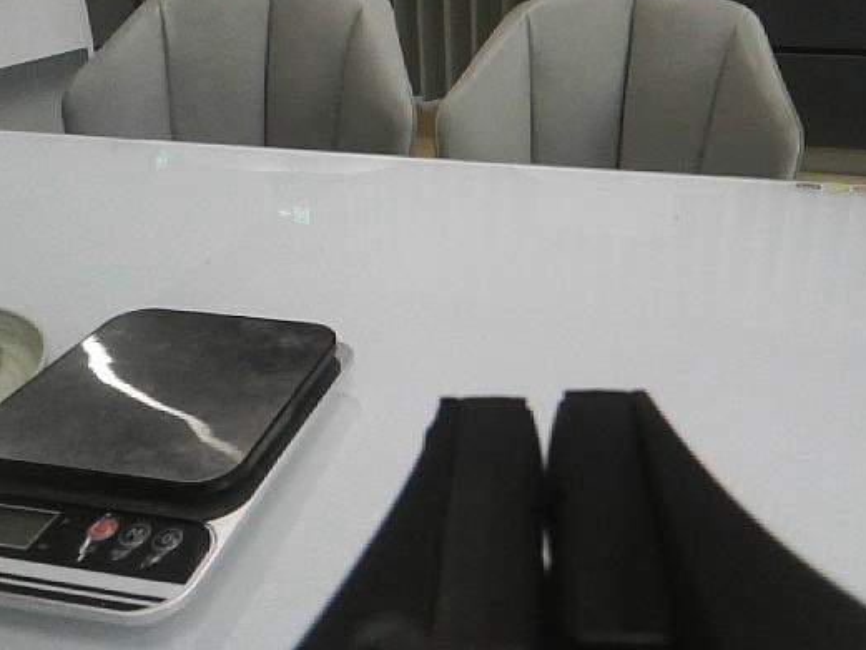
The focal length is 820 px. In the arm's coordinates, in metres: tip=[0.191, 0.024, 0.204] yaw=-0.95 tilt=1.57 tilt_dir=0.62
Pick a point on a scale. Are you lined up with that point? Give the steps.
Scale: pixel (140, 449)
Going straight down, the gripper lands at: (546, 456)
Offset right in the picture ≈ -0.179 m
Offset up in the picture ≈ 0.212 m
Picture right, in the arm's axes = (cos(yaw), sin(yaw)) = (cos(-0.95), sin(-0.95)) = (0.582, -0.813)
Picture up, in the arm's axes = (-sin(yaw), cos(yaw)) = (0.813, 0.582)
Move = offset right × picture right + offset up × picture up = -0.179 × (0.582, -0.813) + 0.212 × (0.813, 0.582) = (0.068, 0.269) m
Target = tip + move = (0.191, 0.024) + (0.068, 0.269) = (0.259, 0.293) m
Length of the move = √(0.068² + 0.269²) = 0.277 m
Lined up (within 0.02 m)? 0.277 ≥ 0.02, so no
